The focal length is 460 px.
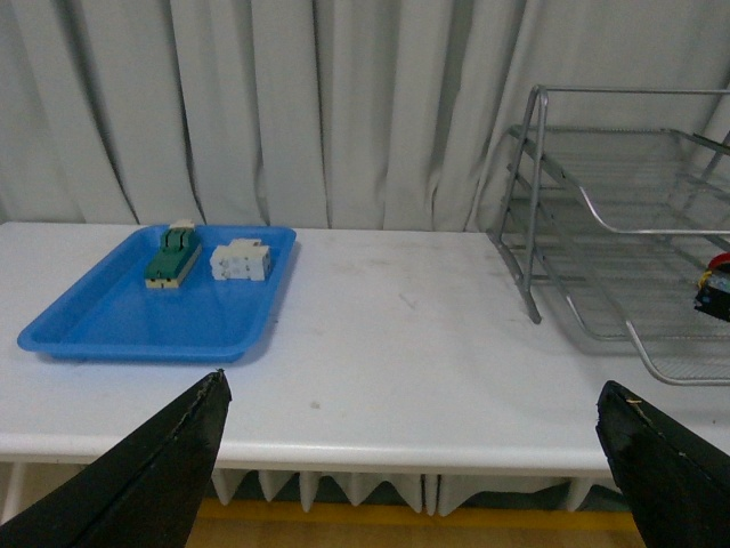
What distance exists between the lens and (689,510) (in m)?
0.075

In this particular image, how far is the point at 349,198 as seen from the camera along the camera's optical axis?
2.539 ft

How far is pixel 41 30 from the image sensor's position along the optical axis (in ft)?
2.032

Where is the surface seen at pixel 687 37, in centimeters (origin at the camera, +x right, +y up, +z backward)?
(43.2, 32.6, -60.5)

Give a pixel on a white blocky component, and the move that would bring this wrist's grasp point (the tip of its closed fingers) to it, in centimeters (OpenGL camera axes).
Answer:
(241,260), offset (-18.1, 4.9, -53.5)

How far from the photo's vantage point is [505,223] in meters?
0.759

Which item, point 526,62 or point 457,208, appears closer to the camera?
point 526,62

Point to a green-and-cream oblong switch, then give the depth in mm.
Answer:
[172,257], 651 mm

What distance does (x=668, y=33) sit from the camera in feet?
1.979

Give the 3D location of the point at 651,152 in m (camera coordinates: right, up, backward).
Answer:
(0.425, 0.190, -0.668)

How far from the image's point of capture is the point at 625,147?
2.184 ft

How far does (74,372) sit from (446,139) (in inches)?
23.17

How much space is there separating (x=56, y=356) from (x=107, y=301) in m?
0.111

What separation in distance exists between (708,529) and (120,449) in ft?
0.310

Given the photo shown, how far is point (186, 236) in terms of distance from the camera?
2.245 ft

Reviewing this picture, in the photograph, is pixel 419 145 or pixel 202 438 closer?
pixel 202 438

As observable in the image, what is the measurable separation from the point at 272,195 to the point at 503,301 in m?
0.411

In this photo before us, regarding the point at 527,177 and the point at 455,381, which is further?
the point at 527,177

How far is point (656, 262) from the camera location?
0.726 metres
